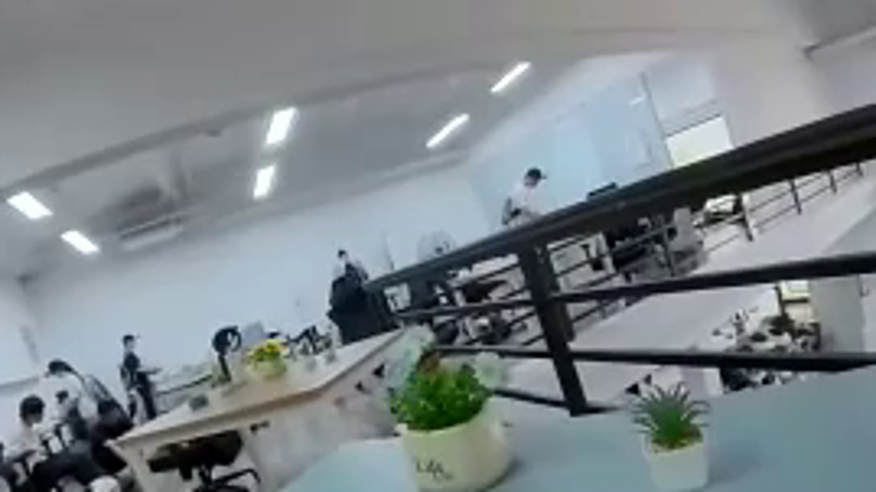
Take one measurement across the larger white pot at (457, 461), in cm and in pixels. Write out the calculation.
Real size ≈ 10.9 cm
Edges: (413, 465), (508, 444)
Size in pixels = √((508 − 413)² + (465 − 444)²) = 97 px
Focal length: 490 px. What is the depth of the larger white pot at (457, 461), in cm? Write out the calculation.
Depth = focal length × real size ÷ size in pixels = 490 × 10.9 ÷ 97 = 55.1 cm
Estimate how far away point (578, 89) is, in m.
5.029
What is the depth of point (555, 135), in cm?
527.5
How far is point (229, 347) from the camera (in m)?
2.663
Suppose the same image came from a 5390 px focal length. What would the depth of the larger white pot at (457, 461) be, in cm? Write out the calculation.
Depth = focal length × real size ÷ size in pixels = 5390 × 10.9 ÷ 97 = 605.7 cm
